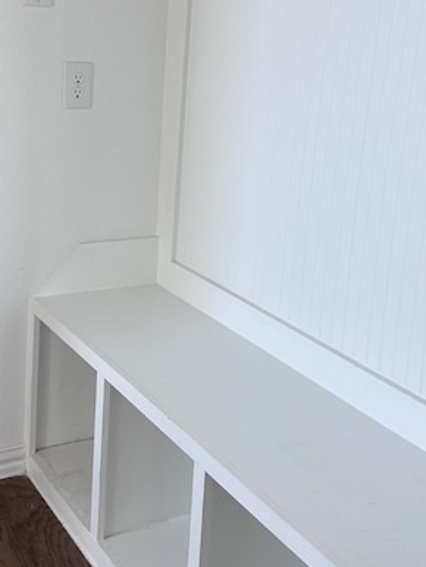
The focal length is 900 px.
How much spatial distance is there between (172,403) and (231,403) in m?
0.12

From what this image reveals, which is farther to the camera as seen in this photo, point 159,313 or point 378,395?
point 159,313

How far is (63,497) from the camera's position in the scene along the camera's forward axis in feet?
7.57

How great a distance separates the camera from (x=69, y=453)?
98.7 inches

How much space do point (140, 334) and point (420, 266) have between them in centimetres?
74

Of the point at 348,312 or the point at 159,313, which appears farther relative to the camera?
the point at 159,313

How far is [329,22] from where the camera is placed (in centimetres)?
184

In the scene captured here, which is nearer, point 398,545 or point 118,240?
point 398,545

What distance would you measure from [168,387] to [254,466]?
337 mm

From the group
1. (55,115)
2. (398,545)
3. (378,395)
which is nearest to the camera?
(398,545)

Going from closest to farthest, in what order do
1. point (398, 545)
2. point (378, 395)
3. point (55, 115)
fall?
point (398, 545)
point (378, 395)
point (55, 115)

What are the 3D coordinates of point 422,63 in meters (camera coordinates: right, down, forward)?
(0.38, -0.40, 1.65)

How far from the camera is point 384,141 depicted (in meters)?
1.75

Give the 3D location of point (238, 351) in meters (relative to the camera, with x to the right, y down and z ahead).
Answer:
(0.06, 0.16, 2.13)

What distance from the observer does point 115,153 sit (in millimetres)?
2385

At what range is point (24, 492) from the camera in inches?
95.8

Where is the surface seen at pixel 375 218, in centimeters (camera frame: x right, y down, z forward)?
(32, -13, 180)

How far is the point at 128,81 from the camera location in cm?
234

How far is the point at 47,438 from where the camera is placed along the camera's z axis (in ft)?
8.25

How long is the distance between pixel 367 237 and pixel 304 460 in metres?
0.46

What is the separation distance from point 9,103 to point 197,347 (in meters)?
0.76

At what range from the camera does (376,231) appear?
1801 millimetres

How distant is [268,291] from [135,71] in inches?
27.8
